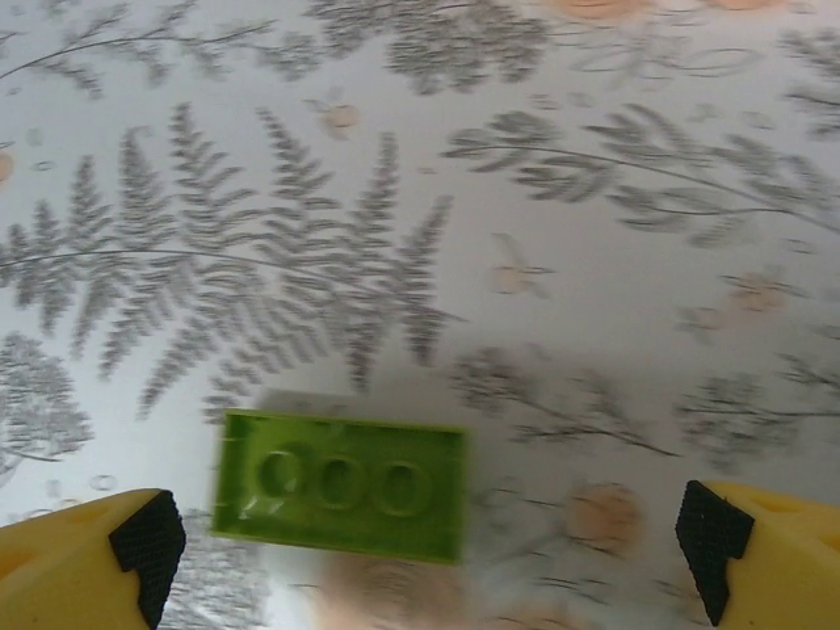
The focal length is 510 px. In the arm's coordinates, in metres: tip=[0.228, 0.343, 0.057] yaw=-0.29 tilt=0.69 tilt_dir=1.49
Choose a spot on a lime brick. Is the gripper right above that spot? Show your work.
Lime brick: at (341, 487)
Where the gripper would land: (452, 491)
Offset right in the picture ~ -0.028 m
Offset up in the picture ~ 0.001 m
Picture right, in the arm's axes = (cos(yaw), sin(yaw)) = (cos(-0.29), sin(-0.29)) = (0.958, -0.286)
Picture up, in the arm's axes = (-sin(yaw), cos(yaw)) = (0.286, 0.958)
Move = offset right * picture right + offset up * picture up = -0.028 * (0.958, -0.286) + 0.001 * (0.286, 0.958) = (-0.027, 0.009) m
Target = tip + move = (0.228, 0.343) + (-0.027, 0.009) = (0.201, 0.352) m
Length of the move = sqrt((-0.027)**2 + 0.009**2) = 0.028 m
Lined up (within 0.02 m)? 0.028 >= 0.02, so no
